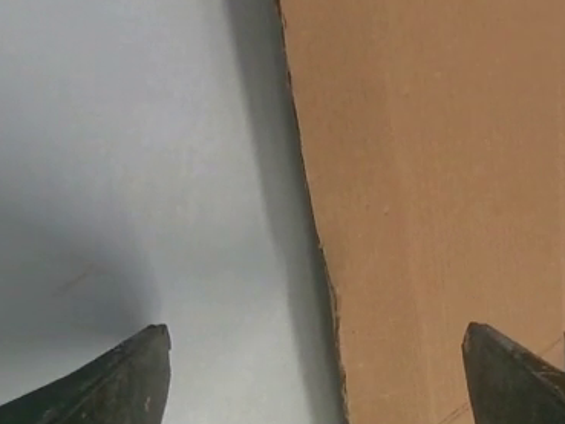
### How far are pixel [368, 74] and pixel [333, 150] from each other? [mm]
25

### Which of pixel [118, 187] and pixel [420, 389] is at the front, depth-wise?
pixel [118, 187]

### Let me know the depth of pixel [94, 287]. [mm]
142

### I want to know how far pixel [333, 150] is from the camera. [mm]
173

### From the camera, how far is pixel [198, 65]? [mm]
148

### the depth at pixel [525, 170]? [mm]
228

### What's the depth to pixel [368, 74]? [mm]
177

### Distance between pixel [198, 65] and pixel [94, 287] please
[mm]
58

